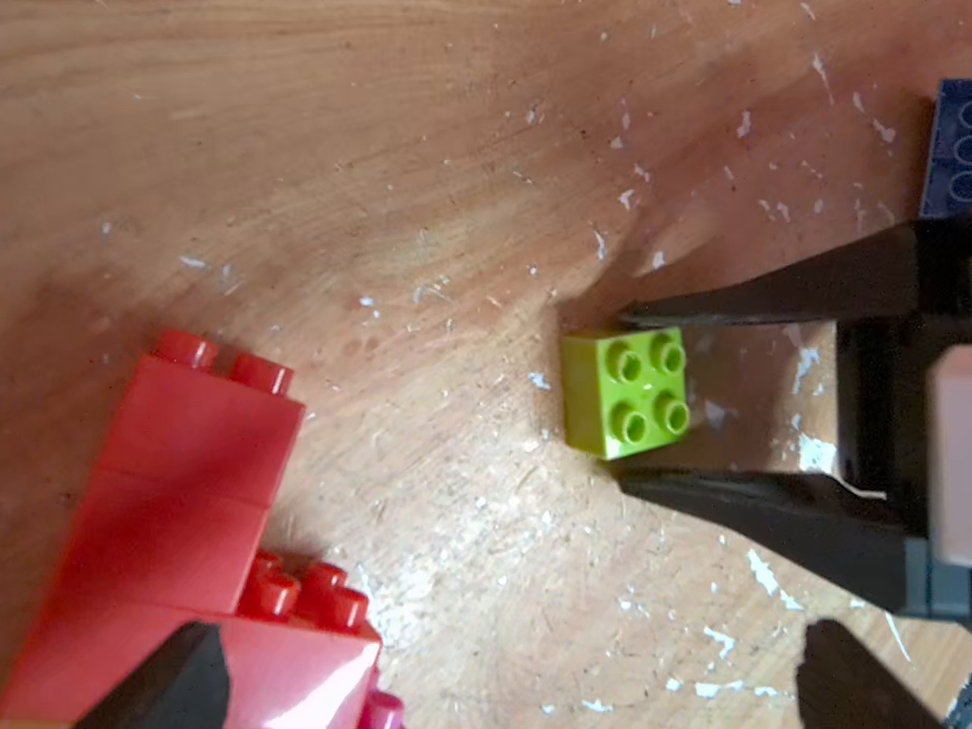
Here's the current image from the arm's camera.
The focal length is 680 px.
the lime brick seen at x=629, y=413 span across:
1.4 in
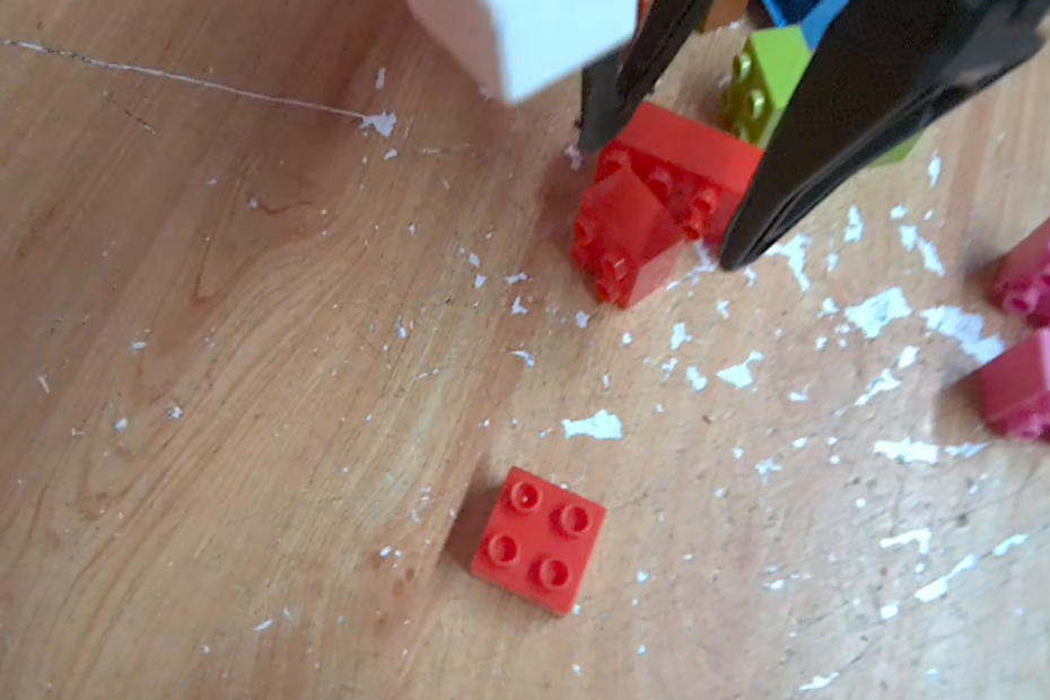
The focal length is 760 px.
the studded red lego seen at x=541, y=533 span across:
1.2 in
